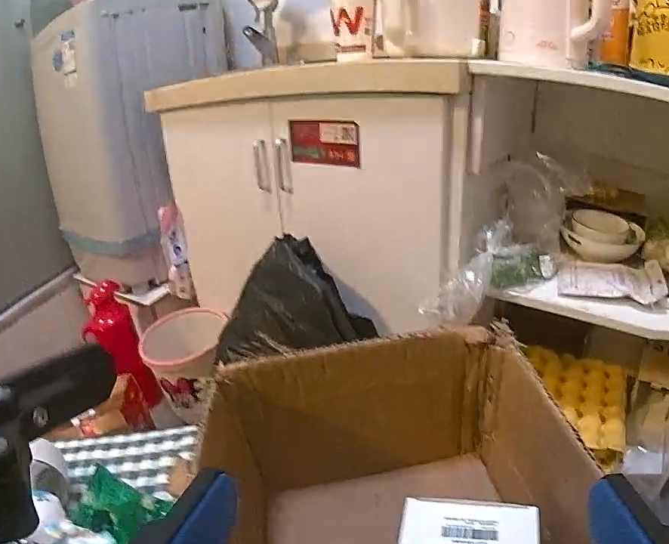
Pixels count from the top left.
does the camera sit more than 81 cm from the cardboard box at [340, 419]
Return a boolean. False
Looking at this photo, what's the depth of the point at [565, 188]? Around 71.3 cm
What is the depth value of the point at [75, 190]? Around 115.7 cm
